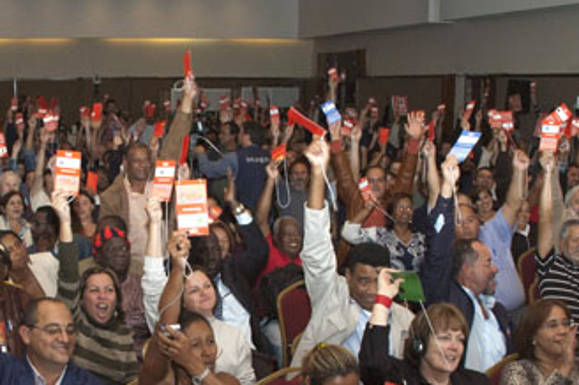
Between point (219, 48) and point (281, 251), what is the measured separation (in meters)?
16.7

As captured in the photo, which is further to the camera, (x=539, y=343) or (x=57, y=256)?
(x=57, y=256)

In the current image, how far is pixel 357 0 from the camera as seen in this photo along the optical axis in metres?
19.3

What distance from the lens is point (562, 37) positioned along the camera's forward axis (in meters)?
14.6

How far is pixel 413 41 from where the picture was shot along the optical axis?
18439 mm

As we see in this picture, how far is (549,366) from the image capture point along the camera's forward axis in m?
3.88

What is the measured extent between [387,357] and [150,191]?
51.7 inches

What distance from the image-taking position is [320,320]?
14.7ft

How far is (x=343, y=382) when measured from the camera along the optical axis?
3.32 meters

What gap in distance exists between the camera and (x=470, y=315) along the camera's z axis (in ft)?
15.0

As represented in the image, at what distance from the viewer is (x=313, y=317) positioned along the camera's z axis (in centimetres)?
453

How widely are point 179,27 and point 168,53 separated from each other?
28.0 inches

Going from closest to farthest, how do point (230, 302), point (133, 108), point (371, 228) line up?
point (230, 302) → point (371, 228) → point (133, 108)

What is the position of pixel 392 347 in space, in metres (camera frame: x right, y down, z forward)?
(0.44, 0.66, 4.28)

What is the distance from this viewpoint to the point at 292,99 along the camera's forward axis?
891 inches

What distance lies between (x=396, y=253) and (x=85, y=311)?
7.06ft

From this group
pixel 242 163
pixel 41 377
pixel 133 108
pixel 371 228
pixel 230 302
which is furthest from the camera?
pixel 133 108

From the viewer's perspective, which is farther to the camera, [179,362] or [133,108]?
[133,108]

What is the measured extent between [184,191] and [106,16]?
17.2 m

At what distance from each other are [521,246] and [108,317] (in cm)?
319

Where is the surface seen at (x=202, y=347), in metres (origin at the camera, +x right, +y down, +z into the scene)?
(-0.32, 0.56, 3.57)

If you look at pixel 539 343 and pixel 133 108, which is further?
pixel 133 108

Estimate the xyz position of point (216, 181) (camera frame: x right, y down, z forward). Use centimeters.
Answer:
(-63, -9, 845)
